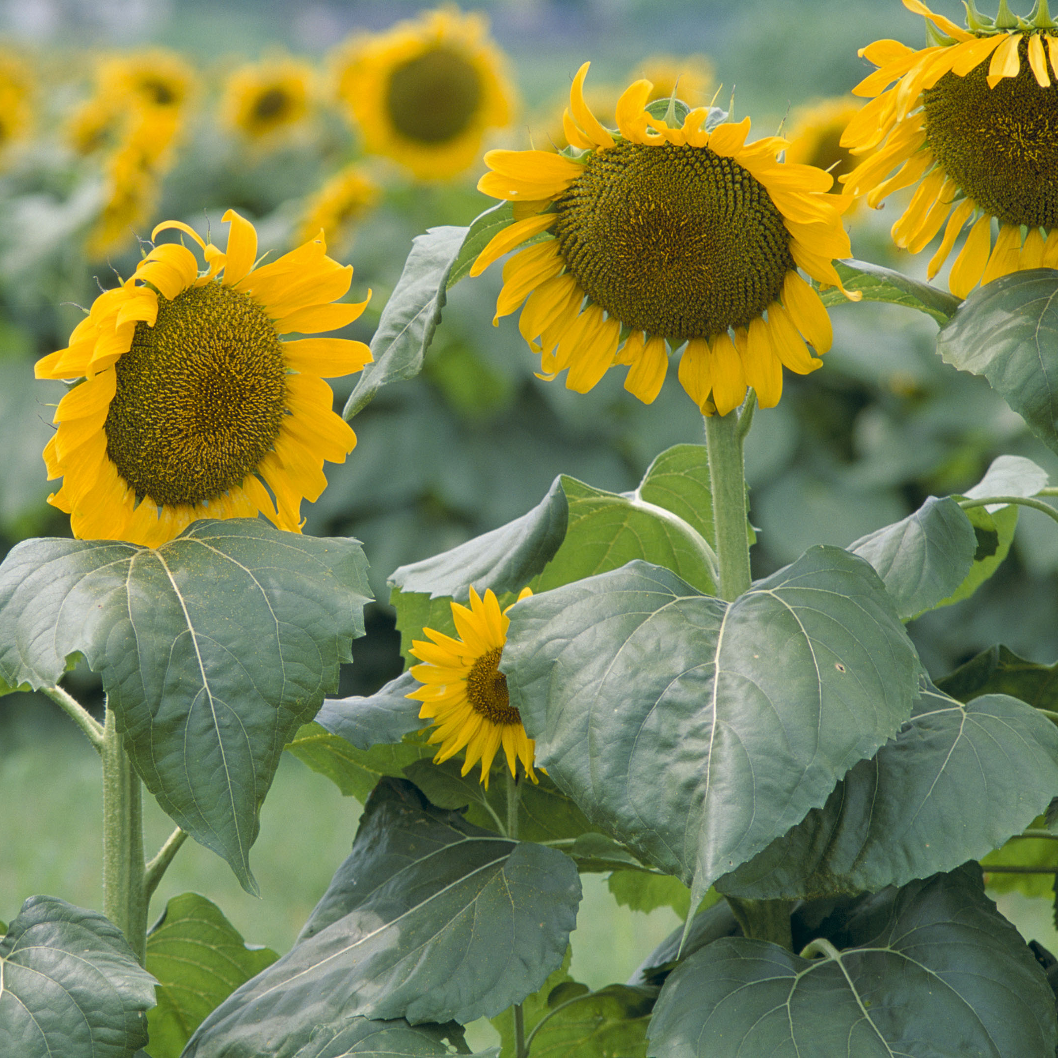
How wide must the gripper open to fit around the thick stem seen at column 124, row 842? Use a full sentence.
Answer: Width-wise, the thick stem seen at column 124, row 842 comes in at 0.02 m.
Exceeds 0.3 m in width: the broad green foliage seen at column 709, row 703? Answer yes or no.
Answer: No.
What's the z-distance of the thick stem seen at column 124, row 842 from the camera? Use a full sentence.
Answer: The distance from the camera to the thick stem seen at column 124, row 842 is 1.49 m.
